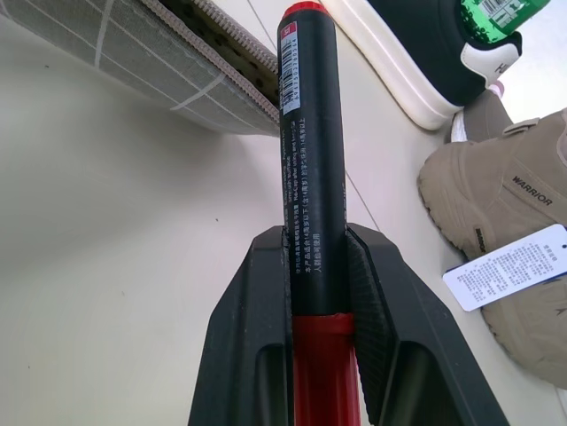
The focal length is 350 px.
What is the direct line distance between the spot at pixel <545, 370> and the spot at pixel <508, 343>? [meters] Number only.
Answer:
0.040
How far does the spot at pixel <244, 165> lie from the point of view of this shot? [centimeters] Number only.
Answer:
23.6
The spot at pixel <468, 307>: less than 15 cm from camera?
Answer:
No
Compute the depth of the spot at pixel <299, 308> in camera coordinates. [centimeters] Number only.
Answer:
8.4
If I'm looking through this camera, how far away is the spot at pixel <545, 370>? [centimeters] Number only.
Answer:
32.9
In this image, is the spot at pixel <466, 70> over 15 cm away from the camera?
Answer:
Yes
